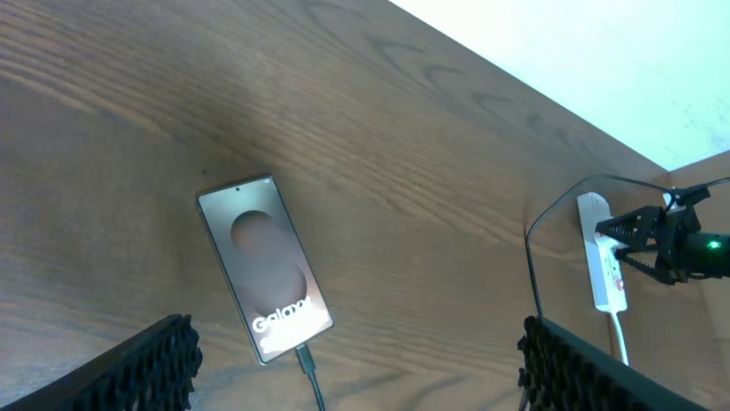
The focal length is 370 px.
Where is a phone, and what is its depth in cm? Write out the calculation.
Pixel: (269, 277)
Edges: (231, 185), (297, 344)
Apparent size = sqrt((297 - 231)**2 + (344 - 185)**2) = 172 px
Actual size ~ 15.9 cm
Depth = focal length * actual size / apparent size = 370 * 15.9 / 172 = 34.2 cm
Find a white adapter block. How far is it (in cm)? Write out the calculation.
Pixel: (605, 268)
Edges: (594, 193), (615, 312)
Apparent size = sqrt((615 - 594)**2 + (312 - 193)**2) = 121 px
Actual size ~ 20.6 cm
Depth = focal length * actual size / apparent size = 370 * 20.6 / 121 = 63.0 cm
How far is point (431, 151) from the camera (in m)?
0.519
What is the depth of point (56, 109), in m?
0.305
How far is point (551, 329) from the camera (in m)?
0.086
